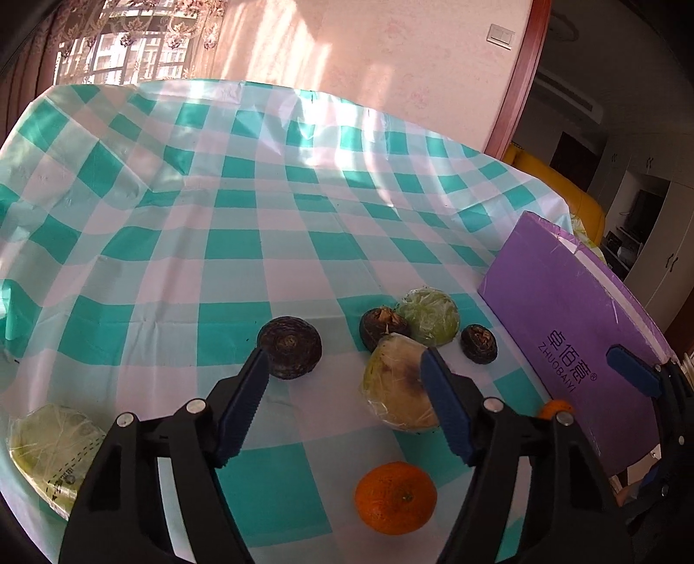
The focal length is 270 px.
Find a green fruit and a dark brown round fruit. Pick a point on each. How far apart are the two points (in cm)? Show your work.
Green fruit: at (432, 316), depth ~ 20.3 cm
Dark brown round fruit: at (292, 345), depth ~ 15.3 cm
Offset across the image ~ 10.0 cm
Depth offset = 20.3 - 15.3 = 5.0 cm
Total distance = sqrt(offset across the image**2 + depth offset**2) = sqrt(10.0**2 + 5.0**2) = 11.2 cm
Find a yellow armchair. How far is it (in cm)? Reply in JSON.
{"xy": [553, 179], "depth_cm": 106.9}
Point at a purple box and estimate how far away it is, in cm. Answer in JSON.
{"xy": [564, 308], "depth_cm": 18.7}
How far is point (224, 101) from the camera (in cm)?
38.0
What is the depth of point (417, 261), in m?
0.322
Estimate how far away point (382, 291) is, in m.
0.253
